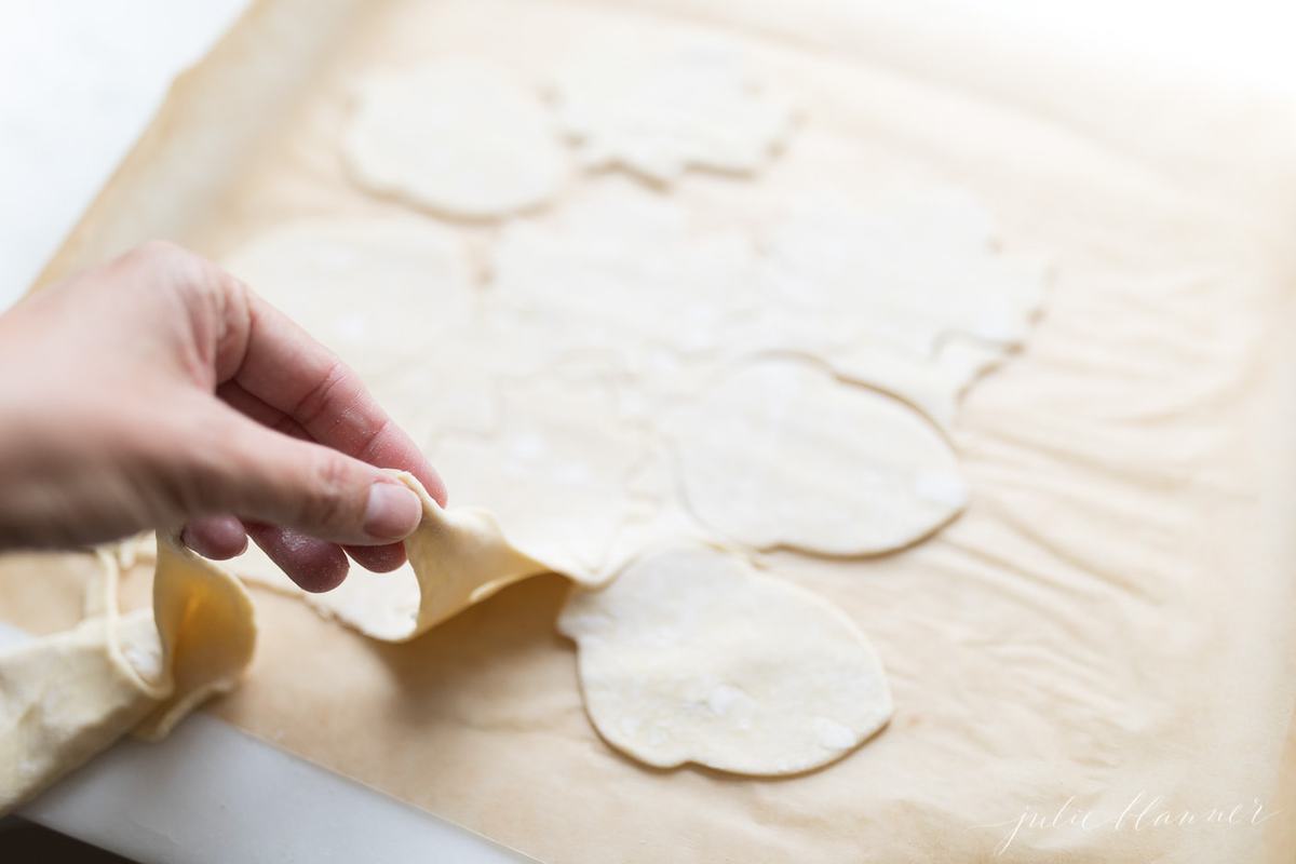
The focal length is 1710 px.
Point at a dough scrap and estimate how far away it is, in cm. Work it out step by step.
Pixel: (721, 667)
Opposite edges: (558, 625), (890, 709)
Span in the image = sqrt((890 - 558)^2 + (709 - 625)^2) = 342 px
Actual span: about 9.0 cm
Depth = focal length * actual span / span in the image = 1710 * 9.0 / 342 = 45.0 cm
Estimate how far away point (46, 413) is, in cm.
33.1
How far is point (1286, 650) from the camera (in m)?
0.45
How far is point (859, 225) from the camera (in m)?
0.55
